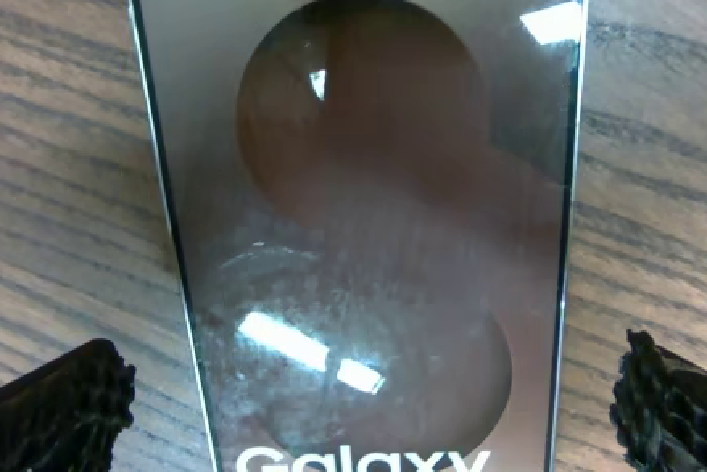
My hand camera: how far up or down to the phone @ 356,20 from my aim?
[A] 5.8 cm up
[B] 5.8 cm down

[A] 5.8 cm up

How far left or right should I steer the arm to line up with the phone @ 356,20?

0.3 cm to the left

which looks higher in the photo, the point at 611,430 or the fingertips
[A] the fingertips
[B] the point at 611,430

[A] the fingertips

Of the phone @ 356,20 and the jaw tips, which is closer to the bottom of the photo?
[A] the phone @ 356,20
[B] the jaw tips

[B] the jaw tips

